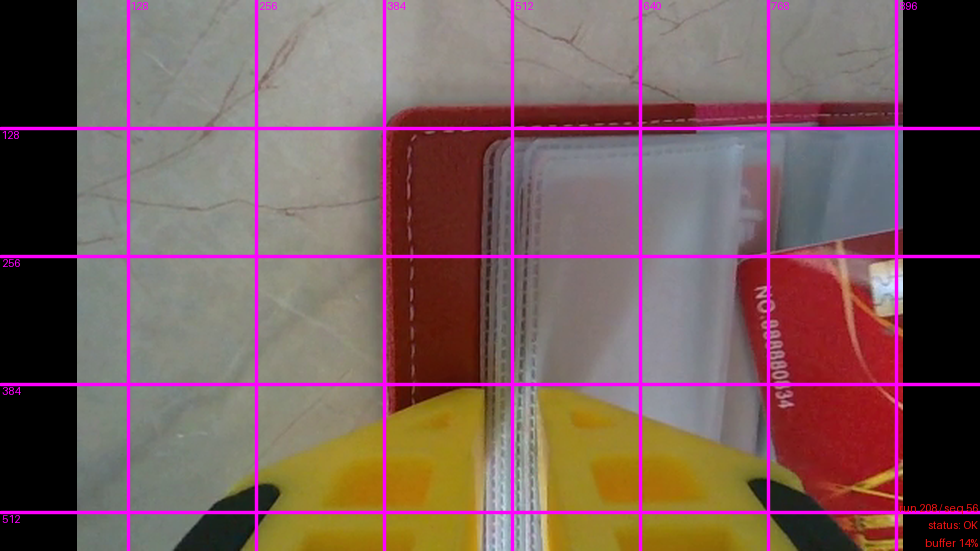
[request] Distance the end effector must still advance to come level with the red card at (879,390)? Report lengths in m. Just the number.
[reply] 0.011
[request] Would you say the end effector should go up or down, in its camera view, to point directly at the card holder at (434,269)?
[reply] up
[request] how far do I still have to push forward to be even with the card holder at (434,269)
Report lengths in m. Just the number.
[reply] 0.005
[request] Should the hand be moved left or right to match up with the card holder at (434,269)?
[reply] left
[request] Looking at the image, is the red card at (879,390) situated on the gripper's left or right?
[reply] right
